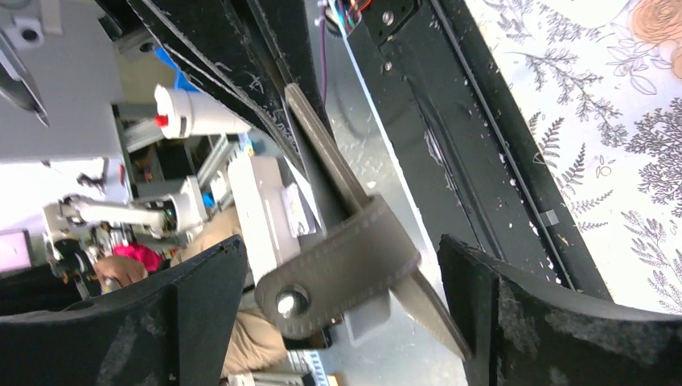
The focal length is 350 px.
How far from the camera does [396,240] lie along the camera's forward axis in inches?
3.58

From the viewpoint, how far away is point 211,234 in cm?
85.2

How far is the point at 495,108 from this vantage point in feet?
1.131

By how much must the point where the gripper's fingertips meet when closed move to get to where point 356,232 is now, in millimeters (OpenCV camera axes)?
(4, -9, -61)

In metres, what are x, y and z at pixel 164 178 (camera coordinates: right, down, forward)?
(-1.315, -0.138, 2.531)

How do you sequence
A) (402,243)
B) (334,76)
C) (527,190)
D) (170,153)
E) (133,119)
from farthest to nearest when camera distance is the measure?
1. (170,153)
2. (133,119)
3. (334,76)
4. (527,190)
5. (402,243)

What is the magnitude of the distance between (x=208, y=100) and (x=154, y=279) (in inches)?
24.16

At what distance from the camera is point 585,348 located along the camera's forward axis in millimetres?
59

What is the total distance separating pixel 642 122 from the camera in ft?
0.859

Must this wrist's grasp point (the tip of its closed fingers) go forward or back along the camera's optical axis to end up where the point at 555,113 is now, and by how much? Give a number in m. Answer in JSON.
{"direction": "forward", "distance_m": 0.155}

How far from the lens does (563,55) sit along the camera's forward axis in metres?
0.293

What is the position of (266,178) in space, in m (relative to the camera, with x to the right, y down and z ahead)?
(-0.140, -0.034, 0.630)

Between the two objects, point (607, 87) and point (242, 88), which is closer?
point (242, 88)

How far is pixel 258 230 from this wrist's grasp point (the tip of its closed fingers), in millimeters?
503

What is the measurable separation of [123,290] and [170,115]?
0.594m

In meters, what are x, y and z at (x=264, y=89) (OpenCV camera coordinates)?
(-0.026, -0.035, 0.115)

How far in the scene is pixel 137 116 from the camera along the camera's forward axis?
2.098m

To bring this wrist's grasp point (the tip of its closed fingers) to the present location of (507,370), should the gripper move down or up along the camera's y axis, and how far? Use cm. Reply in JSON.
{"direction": "down", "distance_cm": 2.6}

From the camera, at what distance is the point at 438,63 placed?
38.1 centimetres

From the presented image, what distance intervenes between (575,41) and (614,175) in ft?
0.378

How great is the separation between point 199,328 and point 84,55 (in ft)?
8.256

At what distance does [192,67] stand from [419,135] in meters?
0.307

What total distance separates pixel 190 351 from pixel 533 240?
12.84 inches

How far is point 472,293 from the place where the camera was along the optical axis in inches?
4.40

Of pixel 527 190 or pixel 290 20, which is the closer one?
pixel 290 20

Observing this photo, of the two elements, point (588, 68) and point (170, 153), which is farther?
point (170, 153)

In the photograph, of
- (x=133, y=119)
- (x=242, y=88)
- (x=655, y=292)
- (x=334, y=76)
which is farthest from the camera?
(x=133, y=119)
